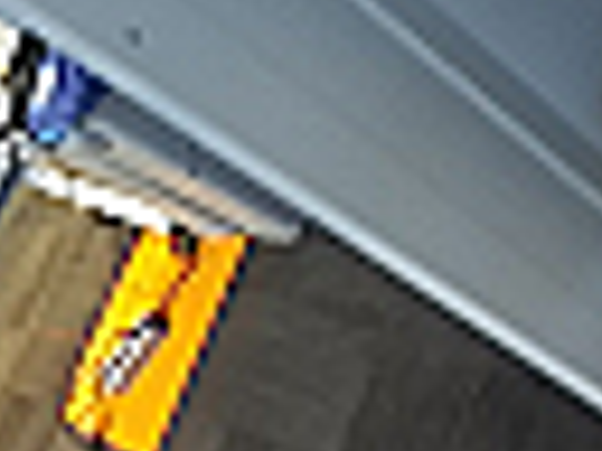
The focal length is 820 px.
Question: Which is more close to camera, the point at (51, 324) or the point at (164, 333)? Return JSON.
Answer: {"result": "point at (164, 333)"}

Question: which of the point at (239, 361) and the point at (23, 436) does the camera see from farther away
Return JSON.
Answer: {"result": "point at (23, 436)"}

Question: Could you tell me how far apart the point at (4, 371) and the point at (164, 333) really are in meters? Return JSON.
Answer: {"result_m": 0.93}

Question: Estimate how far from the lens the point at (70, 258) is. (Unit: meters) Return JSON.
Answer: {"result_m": 2.83}

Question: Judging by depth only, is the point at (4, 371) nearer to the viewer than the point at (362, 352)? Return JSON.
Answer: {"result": false}

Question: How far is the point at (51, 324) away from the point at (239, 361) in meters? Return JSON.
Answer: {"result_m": 1.07}

